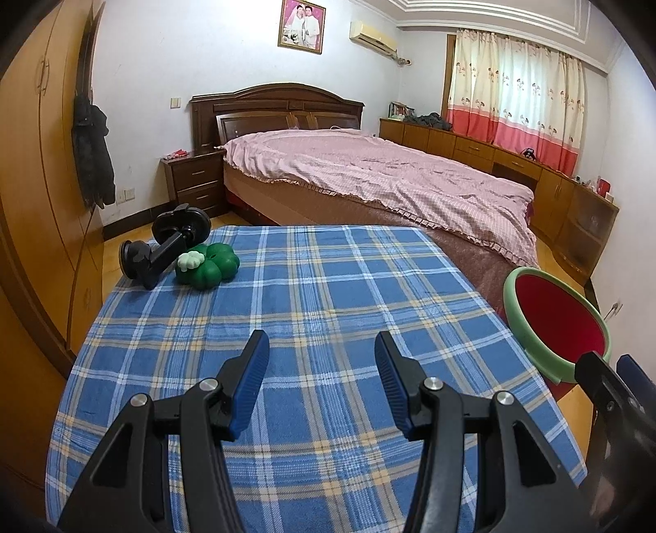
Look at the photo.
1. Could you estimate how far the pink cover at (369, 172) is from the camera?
approx. 1.099 metres
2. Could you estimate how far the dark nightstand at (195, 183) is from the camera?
approx. 1.575 metres
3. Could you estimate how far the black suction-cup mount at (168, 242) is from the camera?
approx. 0.323 metres
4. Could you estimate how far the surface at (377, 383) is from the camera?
approx. 0.218 metres
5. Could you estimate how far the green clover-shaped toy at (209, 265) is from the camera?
approx. 0.314 metres
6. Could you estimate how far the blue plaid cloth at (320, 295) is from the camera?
approx. 0.320 metres
